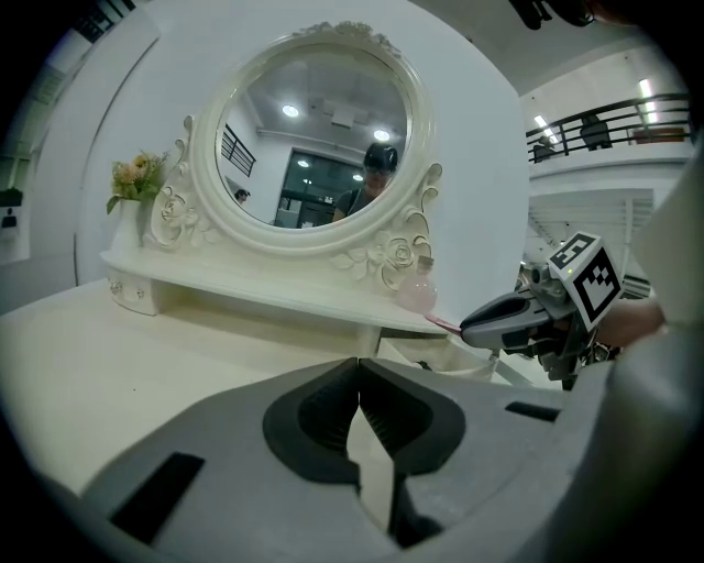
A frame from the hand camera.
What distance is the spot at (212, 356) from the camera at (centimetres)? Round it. 17
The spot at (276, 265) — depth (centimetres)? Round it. 31
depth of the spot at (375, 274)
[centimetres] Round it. 34
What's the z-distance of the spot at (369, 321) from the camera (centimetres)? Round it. 23
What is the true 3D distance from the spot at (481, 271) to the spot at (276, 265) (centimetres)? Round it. 57
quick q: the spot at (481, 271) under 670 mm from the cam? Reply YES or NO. YES
